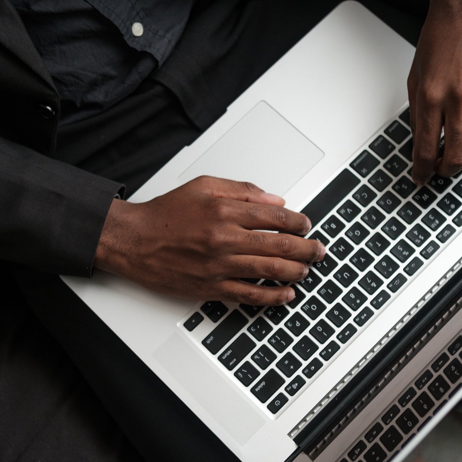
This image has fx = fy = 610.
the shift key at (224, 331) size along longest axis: 4.0 centimeters.
